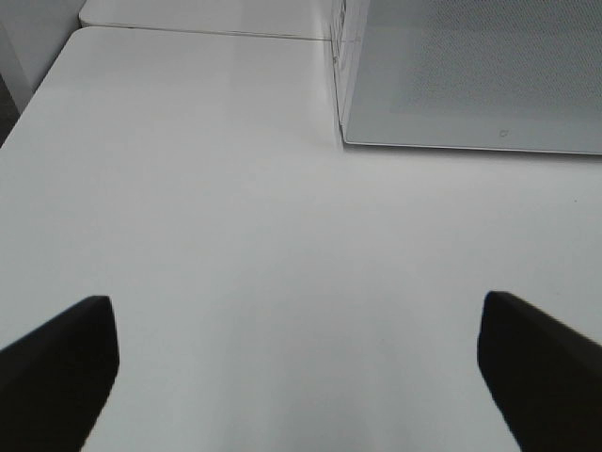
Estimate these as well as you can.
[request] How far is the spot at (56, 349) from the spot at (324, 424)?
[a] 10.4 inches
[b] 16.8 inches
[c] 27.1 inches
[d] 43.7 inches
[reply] a
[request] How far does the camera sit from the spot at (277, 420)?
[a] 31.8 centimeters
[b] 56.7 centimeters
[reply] a
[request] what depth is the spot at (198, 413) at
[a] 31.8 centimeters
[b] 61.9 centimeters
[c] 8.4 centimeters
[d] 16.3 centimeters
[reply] a
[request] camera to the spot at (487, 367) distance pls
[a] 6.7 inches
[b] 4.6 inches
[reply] b
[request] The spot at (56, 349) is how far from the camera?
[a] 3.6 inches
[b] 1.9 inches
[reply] a
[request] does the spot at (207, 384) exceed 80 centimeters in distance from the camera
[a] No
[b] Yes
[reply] a
